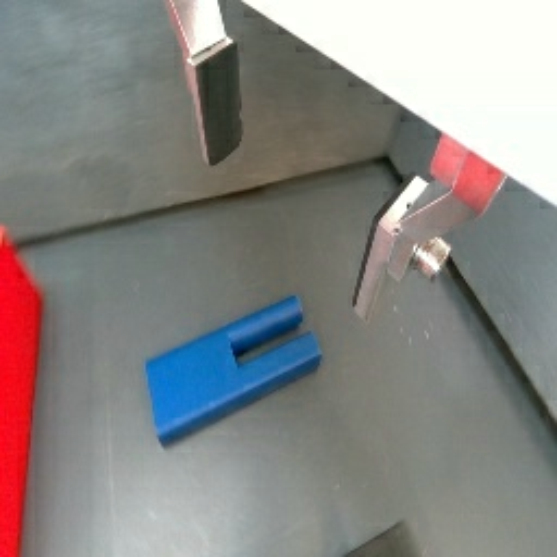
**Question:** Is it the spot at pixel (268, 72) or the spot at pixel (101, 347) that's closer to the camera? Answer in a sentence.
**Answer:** Comparing how far the spot at pixel (268, 72) and the spot at pixel (101, 347) are from the camera, the nearer is the spot at pixel (101, 347).

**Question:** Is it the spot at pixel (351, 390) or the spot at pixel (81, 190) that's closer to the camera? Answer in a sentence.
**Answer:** Comparing how far the spot at pixel (351, 390) and the spot at pixel (81, 190) are from the camera, the nearer is the spot at pixel (351, 390).

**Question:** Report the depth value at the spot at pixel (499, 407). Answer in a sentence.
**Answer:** The distance from the camera to the spot at pixel (499, 407) is 21.1 centimeters.

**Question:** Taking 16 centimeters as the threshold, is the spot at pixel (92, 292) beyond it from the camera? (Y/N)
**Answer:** Y

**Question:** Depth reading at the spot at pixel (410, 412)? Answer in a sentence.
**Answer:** In camera coordinates, the spot at pixel (410, 412) has a depth of 20.7 centimeters.

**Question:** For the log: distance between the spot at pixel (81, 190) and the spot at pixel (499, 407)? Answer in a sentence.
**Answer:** The 3D distance between the spot at pixel (81, 190) and the spot at pixel (499, 407) comes to 30.7 centimeters.

